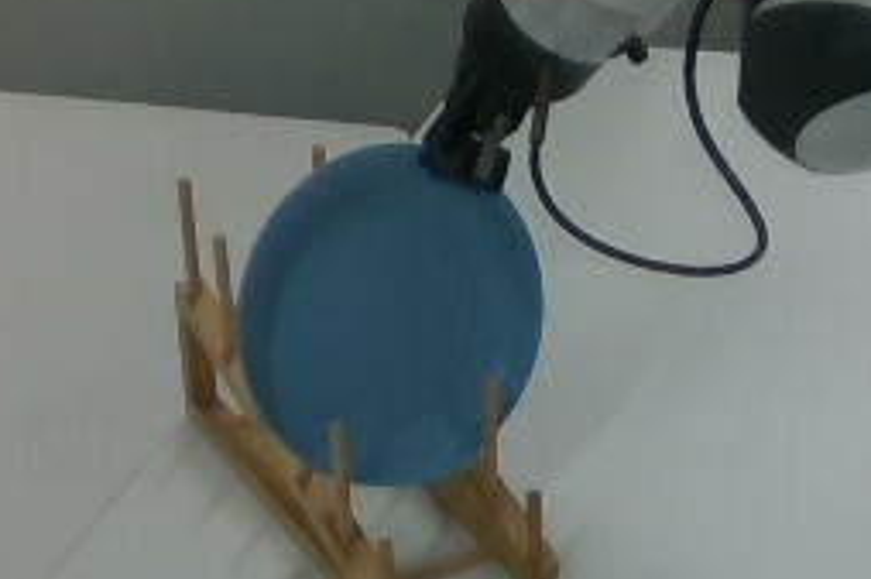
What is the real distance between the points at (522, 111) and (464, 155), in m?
0.038
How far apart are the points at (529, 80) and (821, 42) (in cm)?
18.6
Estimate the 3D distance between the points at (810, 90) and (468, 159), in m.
0.225
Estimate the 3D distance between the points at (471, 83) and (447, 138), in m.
0.055
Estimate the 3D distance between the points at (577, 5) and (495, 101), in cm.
10.5
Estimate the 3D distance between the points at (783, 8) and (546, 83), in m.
0.160
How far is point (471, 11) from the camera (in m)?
1.057
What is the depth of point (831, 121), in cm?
91.5
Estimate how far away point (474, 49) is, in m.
1.057
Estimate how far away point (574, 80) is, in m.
1.050
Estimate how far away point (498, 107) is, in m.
1.075
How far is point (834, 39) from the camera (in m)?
0.899
